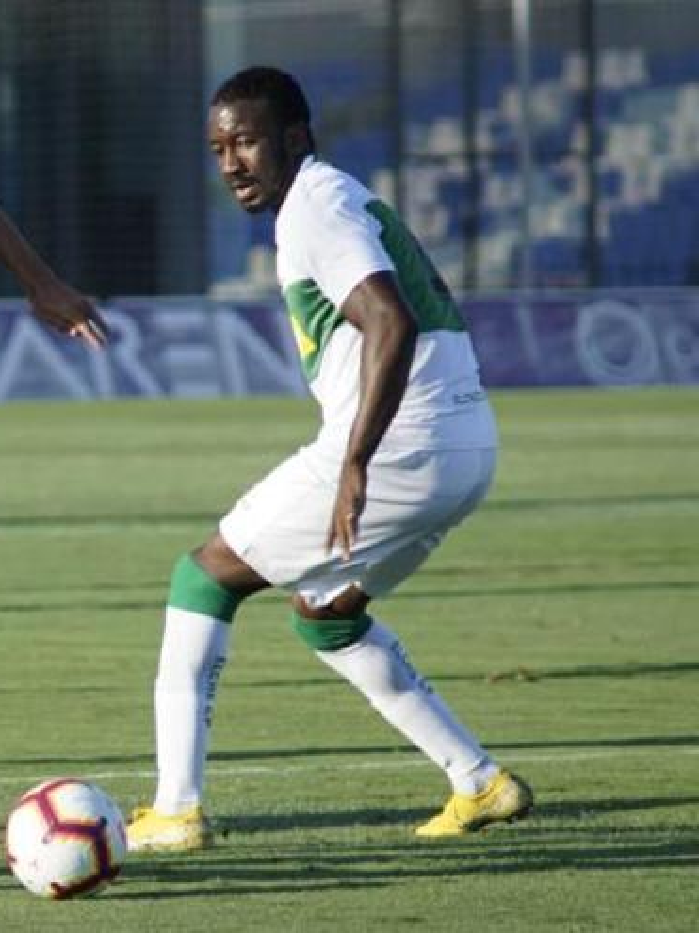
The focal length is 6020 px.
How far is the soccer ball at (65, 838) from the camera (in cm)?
1385.2
